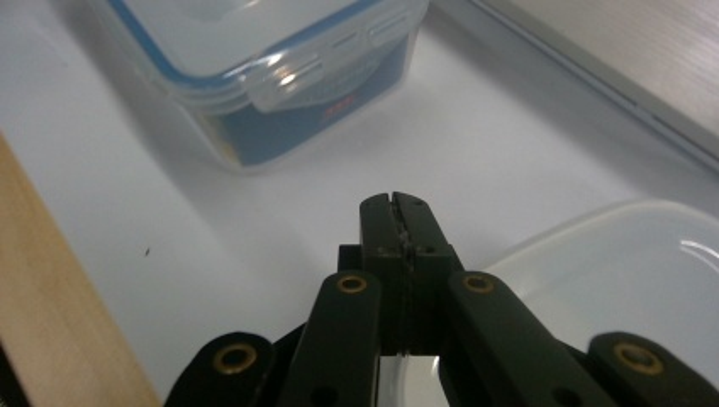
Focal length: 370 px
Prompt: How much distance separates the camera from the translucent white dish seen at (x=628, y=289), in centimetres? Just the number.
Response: 16.2

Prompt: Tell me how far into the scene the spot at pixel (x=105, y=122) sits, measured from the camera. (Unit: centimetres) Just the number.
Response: 19.2

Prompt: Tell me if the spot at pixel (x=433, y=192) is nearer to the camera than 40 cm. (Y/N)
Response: Y.

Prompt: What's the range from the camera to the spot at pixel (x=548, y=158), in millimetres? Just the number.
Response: 189

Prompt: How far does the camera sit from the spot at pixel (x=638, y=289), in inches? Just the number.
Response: 6.4

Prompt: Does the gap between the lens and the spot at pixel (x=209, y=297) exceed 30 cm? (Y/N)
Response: N.

